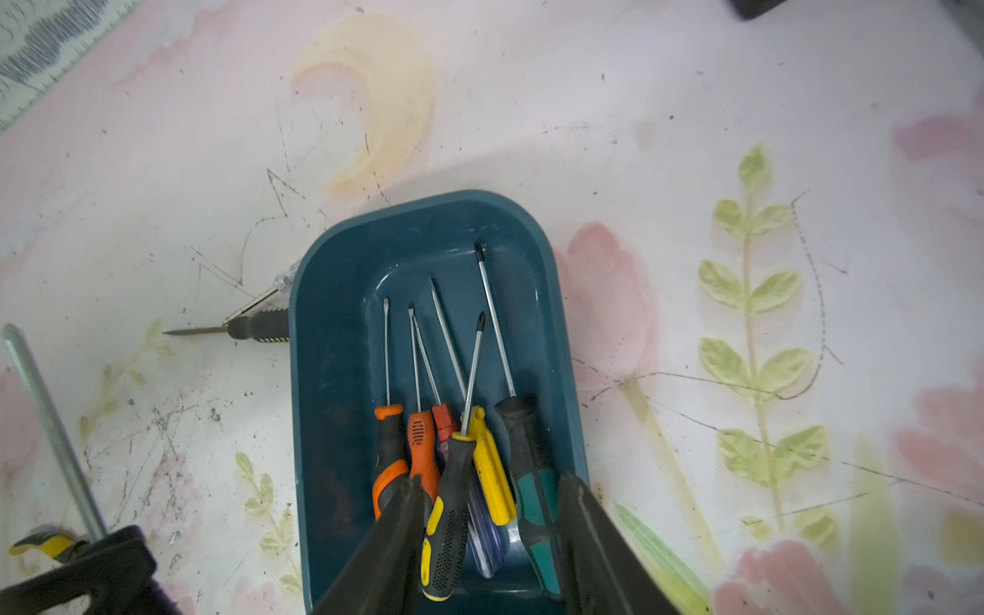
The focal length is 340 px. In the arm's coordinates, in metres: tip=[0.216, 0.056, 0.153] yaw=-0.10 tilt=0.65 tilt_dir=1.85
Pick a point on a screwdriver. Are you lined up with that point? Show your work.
Screwdriver: at (531, 466)
Going straight down, the gripper lands at: (547, 413)
Error right in the picture ≈ -0.007 m
Error up in the picture ≈ -0.025 m
Picture right, in the arm's axes = (cos(yaw), sin(yaw)) = (cos(-0.10), sin(-0.10)) = (0.995, -0.100)
Picture up, in the arm's axes = (-sin(yaw), cos(yaw)) = (0.100, 0.995)
Move = error right × picture right + error up × picture up = -0.007 × (0.995, -0.100) + (-0.025) × (0.100, 0.995) = (-0.009, -0.024) m
New position = tip + move = (0.216, 0.056) + (-0.009, -0.024) = (0.207, 0.032) m
Length of the move = √((-0.009)² + (-0.024)²) = 0.026 m
Lined up (within 0.02 m)? 0.026 ≥ 0.02, so no
